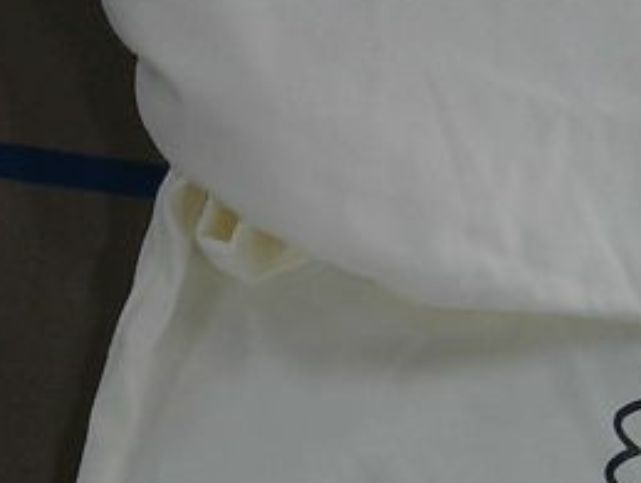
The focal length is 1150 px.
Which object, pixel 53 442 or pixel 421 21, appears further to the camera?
pixel 421 21

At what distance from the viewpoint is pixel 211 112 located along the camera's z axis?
26.2 centimetres

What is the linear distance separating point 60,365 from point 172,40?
0.250 ft

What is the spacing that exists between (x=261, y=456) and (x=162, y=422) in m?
0.024

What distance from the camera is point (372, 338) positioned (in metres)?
0.269

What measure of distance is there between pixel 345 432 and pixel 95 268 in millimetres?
68

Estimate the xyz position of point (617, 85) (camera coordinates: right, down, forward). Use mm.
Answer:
(73, -38, 286)

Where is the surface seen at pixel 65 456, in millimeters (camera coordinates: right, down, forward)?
(-57, 48, 255)

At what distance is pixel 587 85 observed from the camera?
11.19 inches

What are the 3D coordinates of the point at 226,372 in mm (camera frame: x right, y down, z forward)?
(-22, 30, 265)

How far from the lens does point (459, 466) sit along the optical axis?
27.1 centimetres

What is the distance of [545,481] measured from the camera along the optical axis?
27.4cm

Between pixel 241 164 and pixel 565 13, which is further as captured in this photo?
pixel 565 13

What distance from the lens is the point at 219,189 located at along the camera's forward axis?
26.1cm

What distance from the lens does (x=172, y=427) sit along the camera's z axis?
10.32 inches

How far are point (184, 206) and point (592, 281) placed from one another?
3.91 inches

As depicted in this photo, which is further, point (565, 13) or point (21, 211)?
point (565, 13)

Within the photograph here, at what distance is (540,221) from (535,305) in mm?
20

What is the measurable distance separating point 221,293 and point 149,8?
0.065 m

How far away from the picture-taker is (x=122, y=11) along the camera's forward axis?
262 mm

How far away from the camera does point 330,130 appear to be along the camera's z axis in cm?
26.7
